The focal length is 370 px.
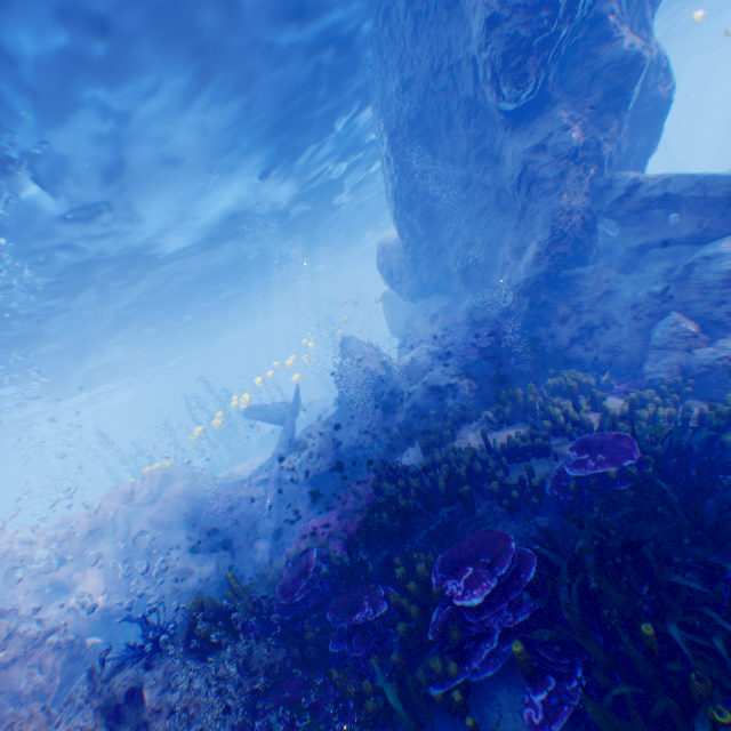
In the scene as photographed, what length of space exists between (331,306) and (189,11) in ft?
135

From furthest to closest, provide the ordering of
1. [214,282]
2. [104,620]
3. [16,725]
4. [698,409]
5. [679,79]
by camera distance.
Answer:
1. [679,79]
2. [214,282]
3. [104,620]
4. [698,409]
5. [16,725]

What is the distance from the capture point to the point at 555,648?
372 centimetres

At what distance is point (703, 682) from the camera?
3006 millimetres

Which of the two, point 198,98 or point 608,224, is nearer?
point 198,98

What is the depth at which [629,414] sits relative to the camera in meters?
7.16

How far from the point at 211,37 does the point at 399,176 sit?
275 inches

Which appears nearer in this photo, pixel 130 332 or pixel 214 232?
pixel 214 232

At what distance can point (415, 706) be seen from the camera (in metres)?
3.97

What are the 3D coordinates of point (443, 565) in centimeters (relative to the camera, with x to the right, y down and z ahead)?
(89, 228, 415)

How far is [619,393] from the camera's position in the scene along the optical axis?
27.9ft

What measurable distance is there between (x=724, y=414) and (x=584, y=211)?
241 inches

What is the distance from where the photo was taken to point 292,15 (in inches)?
353

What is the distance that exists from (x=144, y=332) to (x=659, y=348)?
3087 cm

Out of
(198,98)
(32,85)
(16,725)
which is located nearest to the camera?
(16,725)

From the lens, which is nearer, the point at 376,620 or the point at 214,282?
the point at 376,620

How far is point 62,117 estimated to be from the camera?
8.30m

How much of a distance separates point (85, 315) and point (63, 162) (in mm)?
12253

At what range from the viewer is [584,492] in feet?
18.3

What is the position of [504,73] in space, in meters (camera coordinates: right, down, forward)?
(3.03, -6.38, 7.99)

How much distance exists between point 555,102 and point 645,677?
11480 mm

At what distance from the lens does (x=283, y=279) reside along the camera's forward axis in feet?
118

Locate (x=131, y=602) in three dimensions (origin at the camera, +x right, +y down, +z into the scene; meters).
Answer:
(-7.11, 7.22, 11.13)
